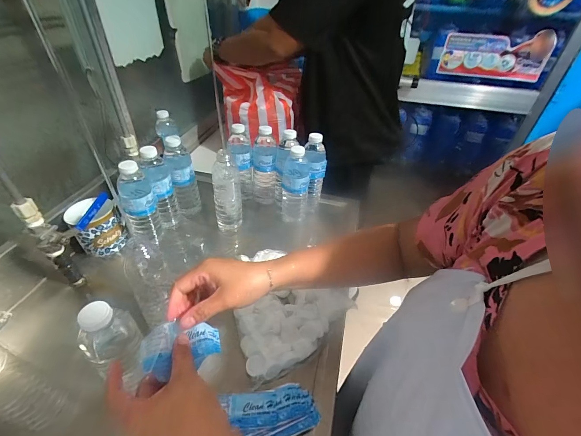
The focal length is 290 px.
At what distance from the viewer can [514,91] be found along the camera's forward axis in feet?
4.387

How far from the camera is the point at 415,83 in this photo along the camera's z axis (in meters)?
1.329

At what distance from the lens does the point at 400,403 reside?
273mm

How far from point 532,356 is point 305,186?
1.712ft

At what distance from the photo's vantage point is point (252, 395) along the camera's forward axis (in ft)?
1.462

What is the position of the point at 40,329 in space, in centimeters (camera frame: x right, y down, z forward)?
(-45.2, 20.2, 51.9)

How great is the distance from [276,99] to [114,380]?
0.830 metres

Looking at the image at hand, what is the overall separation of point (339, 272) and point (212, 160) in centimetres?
87.5

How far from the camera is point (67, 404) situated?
422mm

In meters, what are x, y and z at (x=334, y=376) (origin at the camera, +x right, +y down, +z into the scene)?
(0.075, 0.266, 0.484)

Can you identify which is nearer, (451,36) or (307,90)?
(307,90)

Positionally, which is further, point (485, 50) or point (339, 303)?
point (485, 50)

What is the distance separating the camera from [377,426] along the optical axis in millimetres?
298

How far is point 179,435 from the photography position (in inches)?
9.94

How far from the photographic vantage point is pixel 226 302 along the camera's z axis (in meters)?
0.325

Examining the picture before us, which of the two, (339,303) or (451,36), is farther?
(451,36)

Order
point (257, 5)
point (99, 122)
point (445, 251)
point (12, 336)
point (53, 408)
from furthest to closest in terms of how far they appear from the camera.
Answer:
point (257, 5) → point (99, 122) → point (12, 336) → point (53, 408) → point (445, 251)

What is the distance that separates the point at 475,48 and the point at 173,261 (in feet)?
4.692

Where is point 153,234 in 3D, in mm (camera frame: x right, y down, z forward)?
(-313, 38, 656)

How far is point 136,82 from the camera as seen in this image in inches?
30.70

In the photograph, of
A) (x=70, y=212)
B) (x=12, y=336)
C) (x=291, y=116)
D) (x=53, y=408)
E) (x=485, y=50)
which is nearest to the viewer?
(x=53, y=408)

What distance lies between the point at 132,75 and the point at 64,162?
290 mm

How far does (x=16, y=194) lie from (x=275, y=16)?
645 mm
